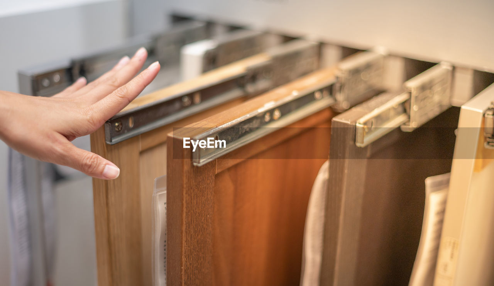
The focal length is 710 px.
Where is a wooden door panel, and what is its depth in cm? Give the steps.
Pixel: (245, 197)
Opposite edges: (192, 283), (330, 68)
Apparent size = √((330 − 192)² + (283 − 68)²) = 255 px
Actual size ≈ 30.2 cm
Distance = focal length × actual size ÷ apparent size = 710 × 30.2 ÷ 255 = 84.1 cm
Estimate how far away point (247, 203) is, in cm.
83.9
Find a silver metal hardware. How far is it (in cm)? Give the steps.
Pixel: (219, 91)
Opposite edges: (105, 134), (316, 53)
Apparent size = √((316 − 105)² + (134 − 53)²) = 226 px
Actual size ≈ 29.5 cm
Distance = focal length × actual size ÷ apparent size = 710 × 29.5 ÷ 226 = 92.7 cm
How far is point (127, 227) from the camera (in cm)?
84.6
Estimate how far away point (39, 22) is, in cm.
115.9
